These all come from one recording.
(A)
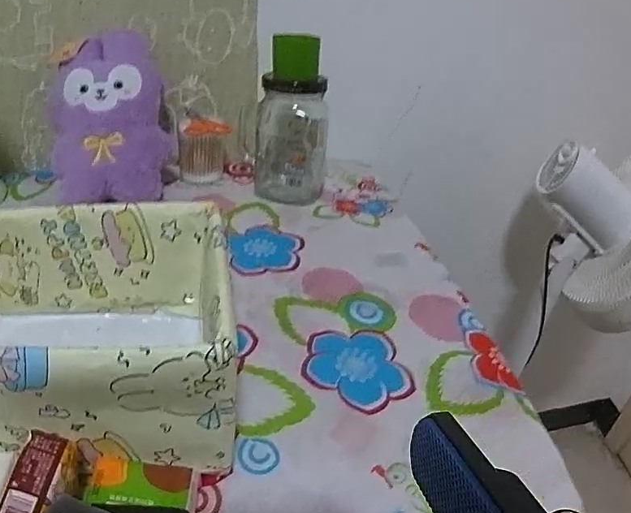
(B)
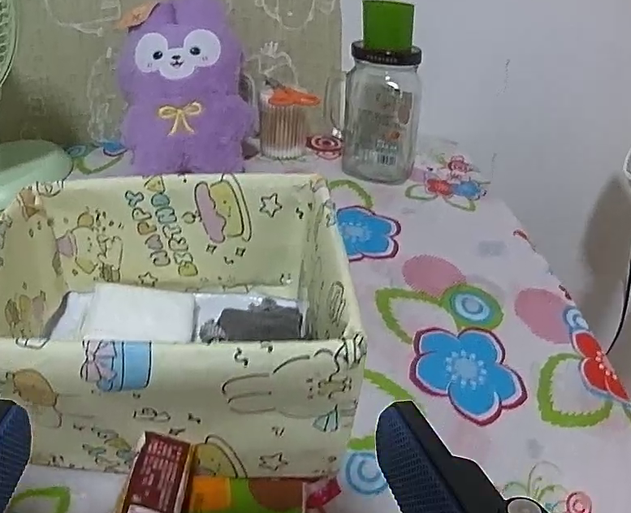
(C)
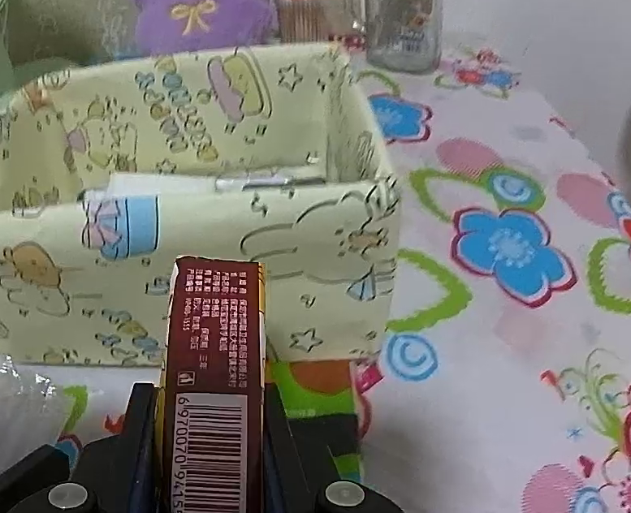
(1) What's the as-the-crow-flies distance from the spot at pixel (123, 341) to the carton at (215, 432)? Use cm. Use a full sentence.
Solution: As the crow flies, the spot at pixel (123, 341) to the carton at (215, 432) is 12.8cm.
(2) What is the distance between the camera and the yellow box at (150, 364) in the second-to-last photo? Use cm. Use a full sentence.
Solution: The yellow box at (150, 364) in the second-to-last photo sits 17.4cm from the camera.
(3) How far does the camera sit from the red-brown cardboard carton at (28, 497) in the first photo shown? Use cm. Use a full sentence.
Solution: The red-brown cardboard carton at (28, 497) in the first photo shown appears at a camera distance of 17.2cm.
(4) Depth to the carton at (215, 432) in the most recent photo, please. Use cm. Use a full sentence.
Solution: The carton at (215, 432) in the most recent photo sits 9.2cm from the camera.
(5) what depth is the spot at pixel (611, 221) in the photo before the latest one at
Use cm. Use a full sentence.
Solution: The camera's distance to the spot at pixel (611, 221) in the photo before the latest one comes out to 74.9cm.
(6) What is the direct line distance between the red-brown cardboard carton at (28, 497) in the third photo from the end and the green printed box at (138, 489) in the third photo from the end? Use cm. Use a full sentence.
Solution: The distance of the red-brown cardboard carton at (28, 497) in the third photo from the end from the green printed box at (138, 489) in the third photo from the end is about 5.7cm.
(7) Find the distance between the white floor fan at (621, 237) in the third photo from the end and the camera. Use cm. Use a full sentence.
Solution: The distance between the lens and the white floor fan at (621, 237) in the third photo from the end is 61.7cm.
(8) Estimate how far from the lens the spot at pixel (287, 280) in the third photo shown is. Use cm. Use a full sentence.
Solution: The photo places the spot at pixel (287, 280) in the third photo shown at a depth of 18.3cm.
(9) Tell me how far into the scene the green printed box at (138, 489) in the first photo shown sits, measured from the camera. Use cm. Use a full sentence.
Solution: The green printed box at (138, 489) in the first photo shown sits 21.5cm from the camera.
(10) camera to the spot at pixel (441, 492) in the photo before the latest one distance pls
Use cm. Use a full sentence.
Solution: The spot at pixel (441, 492) in the photo before the latest one sits 8.5cm from the camera.
